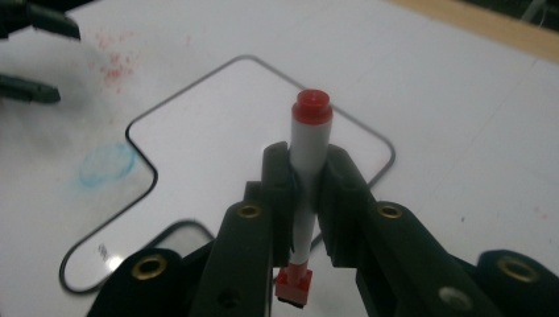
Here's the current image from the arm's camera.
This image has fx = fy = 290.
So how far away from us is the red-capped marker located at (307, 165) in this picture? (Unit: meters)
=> 0.088 meters
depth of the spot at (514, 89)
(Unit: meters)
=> 0.280 meters
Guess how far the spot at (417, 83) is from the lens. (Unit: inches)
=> 11.5 inches
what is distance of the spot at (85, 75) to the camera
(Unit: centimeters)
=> 32.8 centimeters
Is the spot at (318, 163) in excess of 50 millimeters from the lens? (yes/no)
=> Yes
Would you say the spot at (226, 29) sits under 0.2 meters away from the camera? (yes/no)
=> No
